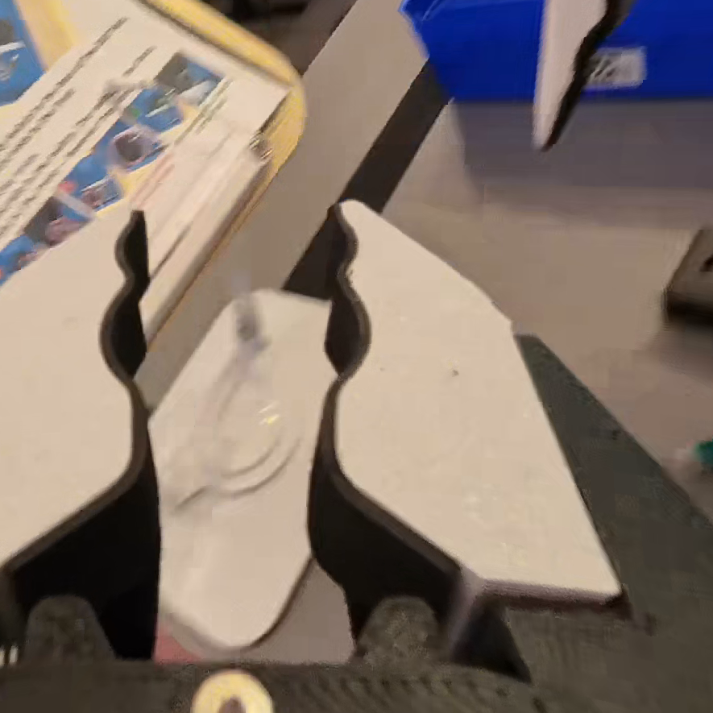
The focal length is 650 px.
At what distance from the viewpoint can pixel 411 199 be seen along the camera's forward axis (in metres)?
0.522

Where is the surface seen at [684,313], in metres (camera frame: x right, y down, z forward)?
(0.171, -0.029, 0.390)

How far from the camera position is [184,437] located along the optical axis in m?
0.462

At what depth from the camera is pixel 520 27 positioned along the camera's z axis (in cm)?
46.7

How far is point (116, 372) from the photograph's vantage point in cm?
8.3

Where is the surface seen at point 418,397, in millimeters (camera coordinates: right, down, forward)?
(7, 4, 86)

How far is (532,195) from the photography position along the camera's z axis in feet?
1.583

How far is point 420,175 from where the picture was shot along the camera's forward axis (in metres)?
0.533

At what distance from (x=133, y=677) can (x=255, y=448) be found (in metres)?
0.381

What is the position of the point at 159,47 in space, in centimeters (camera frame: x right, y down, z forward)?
(-11.1, -17.5, 33.1)

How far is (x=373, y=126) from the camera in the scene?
1.939 ft

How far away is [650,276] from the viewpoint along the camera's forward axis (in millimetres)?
420

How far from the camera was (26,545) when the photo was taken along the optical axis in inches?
2.47
